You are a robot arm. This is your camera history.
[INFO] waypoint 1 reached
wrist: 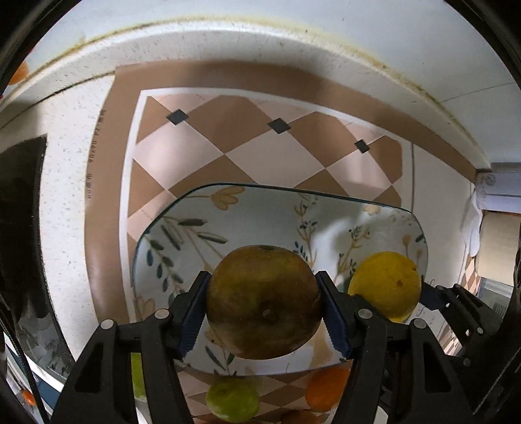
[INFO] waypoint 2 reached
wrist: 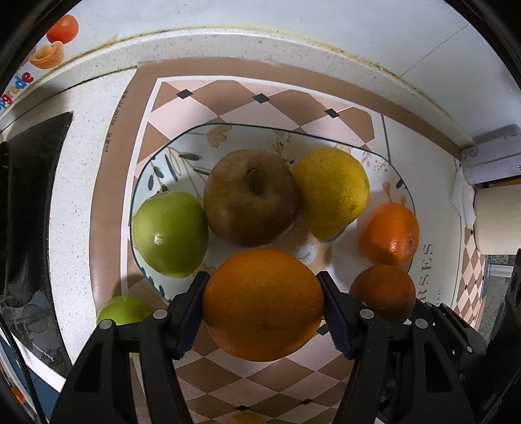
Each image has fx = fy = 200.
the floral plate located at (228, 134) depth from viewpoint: 154 millimeters.
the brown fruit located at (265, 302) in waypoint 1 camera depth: 80 millimeters.
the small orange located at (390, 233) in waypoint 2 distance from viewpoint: 142 millimeters.
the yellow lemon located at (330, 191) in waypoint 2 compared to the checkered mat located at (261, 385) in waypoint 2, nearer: The yellow lemon.
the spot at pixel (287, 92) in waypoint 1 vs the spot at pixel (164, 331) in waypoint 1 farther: The spot at pixel (287, 92) in waypoint 1.
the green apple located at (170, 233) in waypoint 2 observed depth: 111 millimeters.
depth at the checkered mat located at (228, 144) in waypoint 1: 145 millimeters.
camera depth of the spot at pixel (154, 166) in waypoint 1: 136 millimeters.
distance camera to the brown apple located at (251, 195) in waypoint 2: 115 millimeters.
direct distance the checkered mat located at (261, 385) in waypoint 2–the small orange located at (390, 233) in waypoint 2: 208 millimeters.
